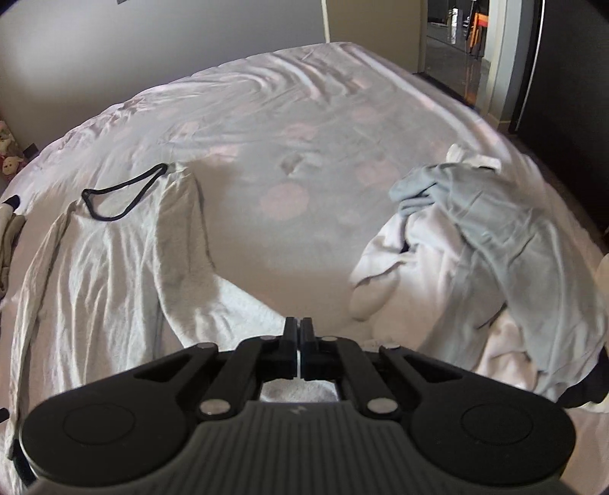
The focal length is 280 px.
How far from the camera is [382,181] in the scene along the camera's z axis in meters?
0.409

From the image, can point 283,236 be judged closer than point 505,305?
No

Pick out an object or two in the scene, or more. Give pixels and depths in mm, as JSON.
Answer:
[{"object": "bed cover", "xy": [286, 160], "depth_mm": 460}]

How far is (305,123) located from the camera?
20.58 inches

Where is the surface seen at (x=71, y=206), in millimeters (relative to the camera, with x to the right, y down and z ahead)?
(-509, -111, 480)

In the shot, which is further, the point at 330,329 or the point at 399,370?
the point at 330,329

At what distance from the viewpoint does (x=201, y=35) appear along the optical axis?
4.106 ft

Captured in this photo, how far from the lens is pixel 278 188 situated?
42.6cm

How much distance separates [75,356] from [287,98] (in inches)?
26.27

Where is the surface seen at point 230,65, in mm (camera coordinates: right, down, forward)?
(-256, -706, 864)

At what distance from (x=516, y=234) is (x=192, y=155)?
543mm

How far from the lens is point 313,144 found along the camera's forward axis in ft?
1.564

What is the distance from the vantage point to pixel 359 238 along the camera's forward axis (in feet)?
1.173

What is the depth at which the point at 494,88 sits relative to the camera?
3.646 ft

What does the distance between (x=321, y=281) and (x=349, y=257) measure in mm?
47

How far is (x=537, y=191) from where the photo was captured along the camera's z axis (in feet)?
1.177

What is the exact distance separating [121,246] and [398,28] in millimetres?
2032

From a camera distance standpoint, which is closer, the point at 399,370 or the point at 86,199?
the point at 399,370
